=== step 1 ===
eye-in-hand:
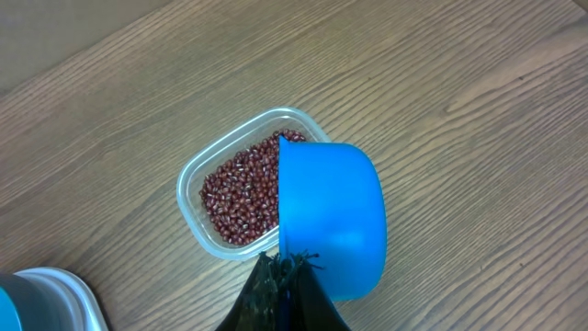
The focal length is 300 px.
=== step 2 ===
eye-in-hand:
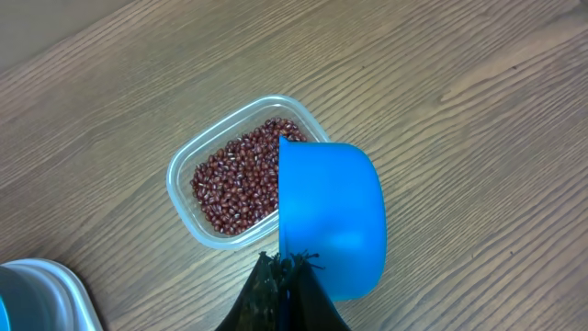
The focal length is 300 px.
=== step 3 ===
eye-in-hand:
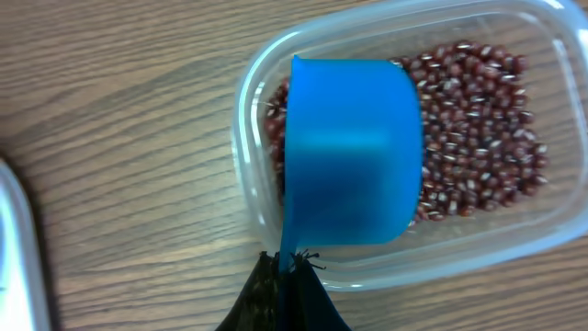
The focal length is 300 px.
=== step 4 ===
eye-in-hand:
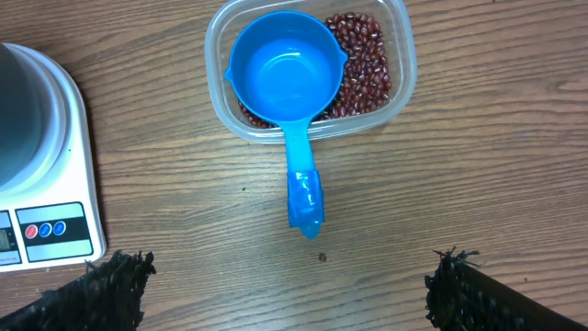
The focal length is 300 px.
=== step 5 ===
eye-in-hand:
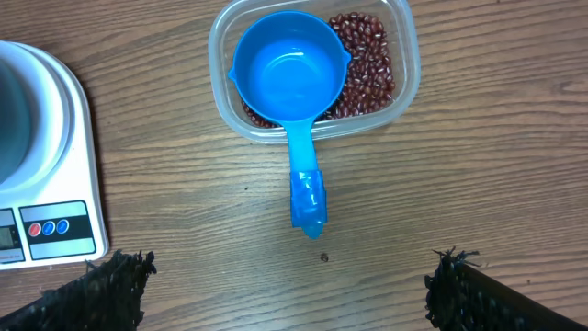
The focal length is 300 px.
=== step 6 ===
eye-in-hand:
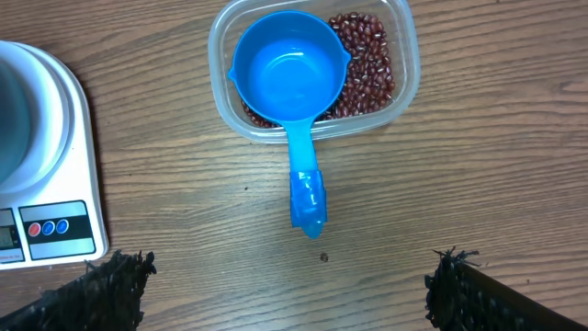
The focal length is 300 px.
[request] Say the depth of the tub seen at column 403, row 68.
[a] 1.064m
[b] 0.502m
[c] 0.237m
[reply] [c] 0.237m
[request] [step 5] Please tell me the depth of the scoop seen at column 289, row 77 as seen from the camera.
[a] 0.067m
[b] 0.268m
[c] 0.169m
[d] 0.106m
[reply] [b] 0.268m
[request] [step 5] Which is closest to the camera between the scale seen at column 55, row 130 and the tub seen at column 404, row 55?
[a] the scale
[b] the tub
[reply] [b] the tub
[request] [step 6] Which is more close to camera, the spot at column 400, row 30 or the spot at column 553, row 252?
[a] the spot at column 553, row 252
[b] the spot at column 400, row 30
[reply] [b] the spot at column 400, row 30
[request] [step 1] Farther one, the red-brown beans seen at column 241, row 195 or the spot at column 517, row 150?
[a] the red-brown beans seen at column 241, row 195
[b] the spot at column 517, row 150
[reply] [b] the spot at column 517, row 150
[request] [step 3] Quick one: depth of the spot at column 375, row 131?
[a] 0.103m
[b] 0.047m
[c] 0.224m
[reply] [a] 0.103m
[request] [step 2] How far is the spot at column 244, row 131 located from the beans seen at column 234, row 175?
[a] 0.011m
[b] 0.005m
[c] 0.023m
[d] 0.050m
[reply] [d] 0.050m
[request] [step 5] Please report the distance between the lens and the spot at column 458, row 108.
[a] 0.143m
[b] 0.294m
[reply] [b] 0.294m
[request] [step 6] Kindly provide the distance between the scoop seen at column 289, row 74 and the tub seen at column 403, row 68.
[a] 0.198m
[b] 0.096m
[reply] [b] 0.096m
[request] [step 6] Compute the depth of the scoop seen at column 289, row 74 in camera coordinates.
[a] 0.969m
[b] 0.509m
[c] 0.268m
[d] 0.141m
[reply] [c] 0.268m
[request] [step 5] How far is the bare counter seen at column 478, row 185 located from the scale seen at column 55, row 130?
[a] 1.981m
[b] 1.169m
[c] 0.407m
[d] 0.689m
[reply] [c] 0.407m
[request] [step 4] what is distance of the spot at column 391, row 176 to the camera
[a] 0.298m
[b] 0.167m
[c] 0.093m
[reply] [a] 0.298m
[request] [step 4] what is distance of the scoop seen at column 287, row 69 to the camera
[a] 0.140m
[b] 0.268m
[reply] [b] 0.268m
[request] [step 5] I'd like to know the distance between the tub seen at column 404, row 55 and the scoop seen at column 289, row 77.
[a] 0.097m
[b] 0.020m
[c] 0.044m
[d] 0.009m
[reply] [a] 0.097m
